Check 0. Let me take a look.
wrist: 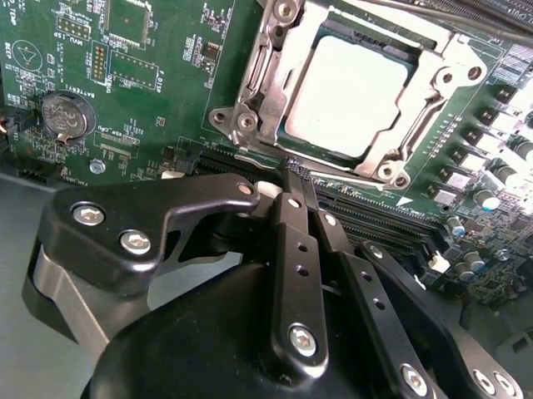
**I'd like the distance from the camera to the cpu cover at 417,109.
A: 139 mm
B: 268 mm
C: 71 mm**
A

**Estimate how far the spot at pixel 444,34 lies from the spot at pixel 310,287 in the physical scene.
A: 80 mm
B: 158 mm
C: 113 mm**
C

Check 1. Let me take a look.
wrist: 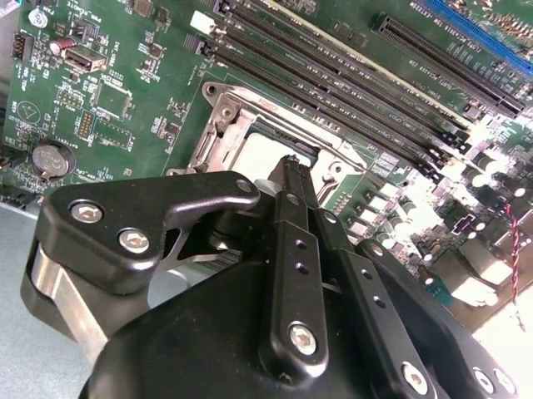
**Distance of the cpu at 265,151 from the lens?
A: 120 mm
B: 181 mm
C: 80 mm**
B

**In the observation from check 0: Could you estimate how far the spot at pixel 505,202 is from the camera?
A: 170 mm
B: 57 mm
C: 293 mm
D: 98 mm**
A

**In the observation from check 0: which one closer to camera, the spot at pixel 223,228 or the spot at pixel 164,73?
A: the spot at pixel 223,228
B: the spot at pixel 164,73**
A

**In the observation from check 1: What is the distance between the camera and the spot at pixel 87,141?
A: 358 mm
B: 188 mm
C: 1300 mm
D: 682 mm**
B

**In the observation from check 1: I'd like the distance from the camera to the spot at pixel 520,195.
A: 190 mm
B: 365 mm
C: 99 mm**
A

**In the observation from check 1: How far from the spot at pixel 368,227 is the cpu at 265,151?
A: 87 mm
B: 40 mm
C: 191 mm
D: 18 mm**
A

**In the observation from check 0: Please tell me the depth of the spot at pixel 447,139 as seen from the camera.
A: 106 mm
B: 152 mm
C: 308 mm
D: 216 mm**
B

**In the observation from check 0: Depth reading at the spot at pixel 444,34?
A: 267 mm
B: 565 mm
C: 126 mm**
C

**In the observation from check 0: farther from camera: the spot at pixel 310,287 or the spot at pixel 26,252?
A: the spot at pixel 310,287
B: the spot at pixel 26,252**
B

